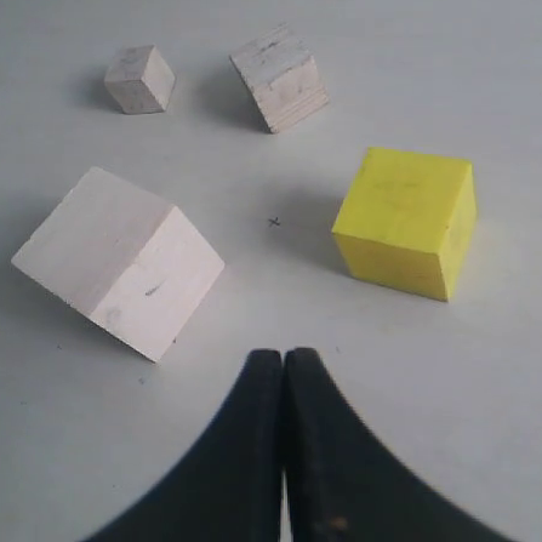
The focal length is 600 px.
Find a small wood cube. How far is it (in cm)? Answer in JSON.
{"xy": [278, 78], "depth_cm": 42.1}
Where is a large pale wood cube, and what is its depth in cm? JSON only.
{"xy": [121, 260], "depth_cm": 34.1}
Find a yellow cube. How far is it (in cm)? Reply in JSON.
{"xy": [410, 220], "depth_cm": 31.5}
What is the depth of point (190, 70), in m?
0.53
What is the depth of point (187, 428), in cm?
36.3
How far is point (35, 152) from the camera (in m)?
0.55
